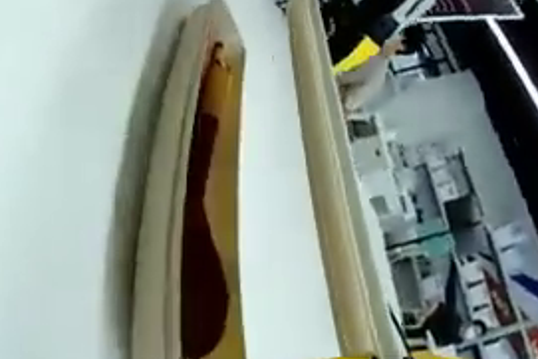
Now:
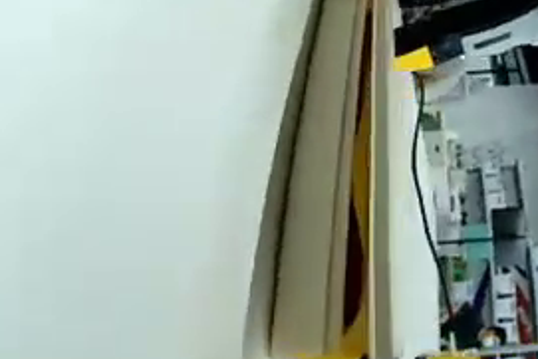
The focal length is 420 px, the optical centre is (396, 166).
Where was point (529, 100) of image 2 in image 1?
[462, 87]
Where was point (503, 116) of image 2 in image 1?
[439, 107]
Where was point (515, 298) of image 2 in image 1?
[485, 284]
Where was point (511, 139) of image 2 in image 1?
[451, 129]
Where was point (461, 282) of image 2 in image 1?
[429, 278]
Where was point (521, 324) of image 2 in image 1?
[497, 308]
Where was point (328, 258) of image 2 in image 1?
[166, 331]
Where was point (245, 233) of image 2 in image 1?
[95, 317]
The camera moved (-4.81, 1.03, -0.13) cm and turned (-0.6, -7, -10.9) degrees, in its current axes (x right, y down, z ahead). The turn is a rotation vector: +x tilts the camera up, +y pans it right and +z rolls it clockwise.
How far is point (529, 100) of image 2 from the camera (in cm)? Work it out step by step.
Match in image 1: (462, 87)
Lens distortion: too large to triangulate
Depth by eye ≈ 584.1 cm
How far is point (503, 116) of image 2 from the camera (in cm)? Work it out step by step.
Match in image 1: (439, 107)
Lens distortion: small
Without the rotation = (439, 107) rotated by (0.6, 7, 10.9) degrees = (503, 116)
Disparity in x = 503 - 503 = 0 px, too small to triangulate
Depth by eye ≈ 577.4 cm
